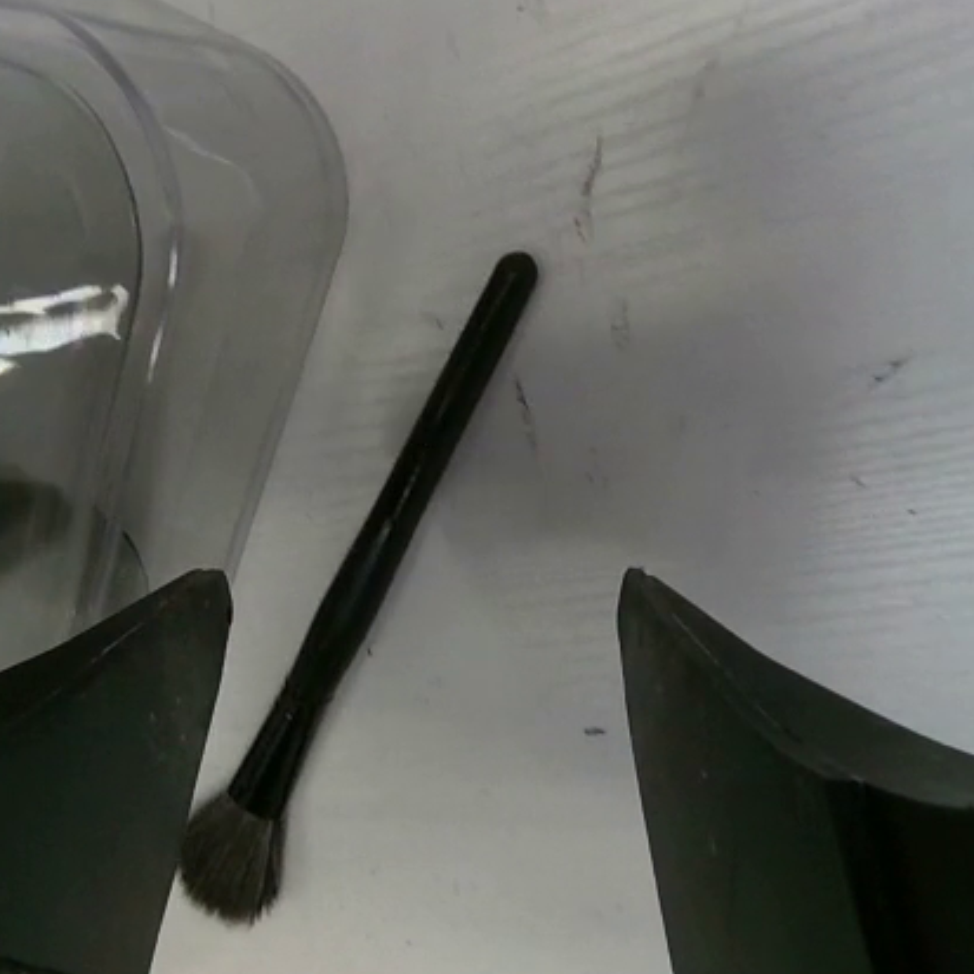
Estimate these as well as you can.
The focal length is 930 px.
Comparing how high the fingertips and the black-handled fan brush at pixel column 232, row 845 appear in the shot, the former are higher.
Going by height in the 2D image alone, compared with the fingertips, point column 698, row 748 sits lower.
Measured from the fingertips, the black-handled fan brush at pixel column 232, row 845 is 121 mm away.
